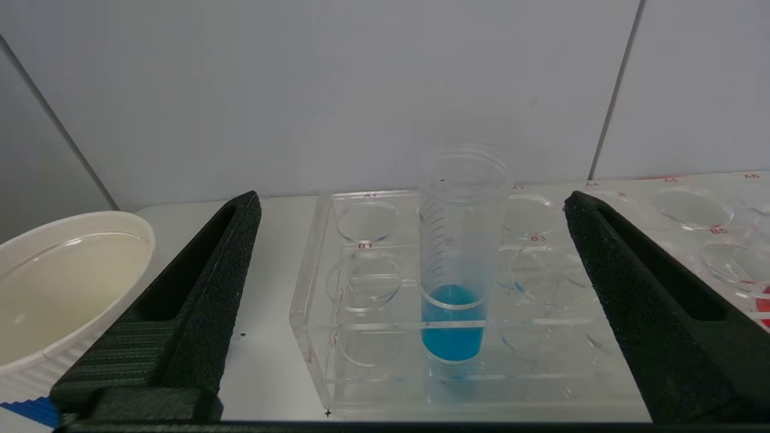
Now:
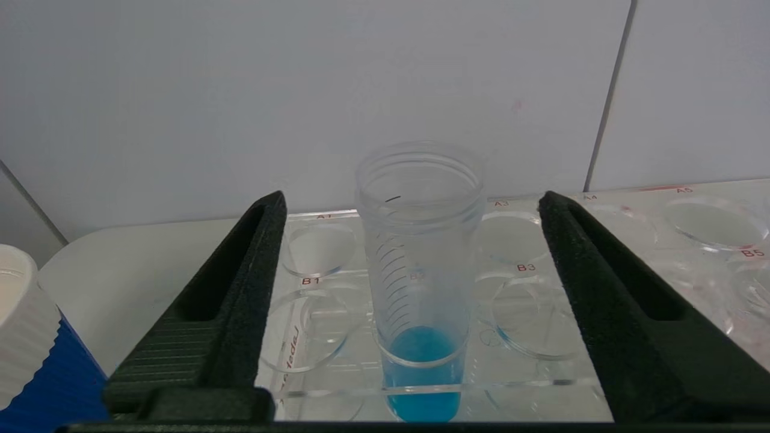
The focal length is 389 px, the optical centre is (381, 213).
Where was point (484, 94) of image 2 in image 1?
[506, 94]
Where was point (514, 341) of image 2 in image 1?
[527, 292]
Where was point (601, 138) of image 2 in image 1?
[602, 133]
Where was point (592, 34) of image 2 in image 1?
[600, 46]
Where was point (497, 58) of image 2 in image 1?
[520, 64]
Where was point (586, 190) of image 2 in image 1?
[590, 178]
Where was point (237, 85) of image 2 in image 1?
[295, 80]
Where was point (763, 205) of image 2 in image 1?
[735, 194]
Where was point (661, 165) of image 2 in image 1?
[652, 158]
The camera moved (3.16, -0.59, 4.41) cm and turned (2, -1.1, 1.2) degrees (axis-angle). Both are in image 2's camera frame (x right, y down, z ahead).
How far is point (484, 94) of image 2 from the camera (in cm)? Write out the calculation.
In image 1: (506, 94)
Lens distortion: small
With the camera's turn undone = (506, 94) rotated by (-2, 1.1, -1.2) degrees = (511, 105)
Shift in x = 511 − 484 = 27 px
Pixels from centre = 511 − 381 = 130 px
Depth = (focal length × move right − pixels from centre × move ahead) ÷ shift = (389 × 3.16 − 130 × 4.41) ÷ 27 = (1229.24 − 573.3) ÷ 27 = 655.94 ÷ 27 = 24.3 cm
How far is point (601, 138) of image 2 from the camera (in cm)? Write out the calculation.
In image 1: (602, 133)
Lens distortion: small
With the camera's turn undone = (602, 133) rotated by (-2, 1.1, -1.2) degrees = (609, 142)
Shift in x = 609 − 601 = 8 px, too small to triangulate
Depth ≈ 26.6 cm
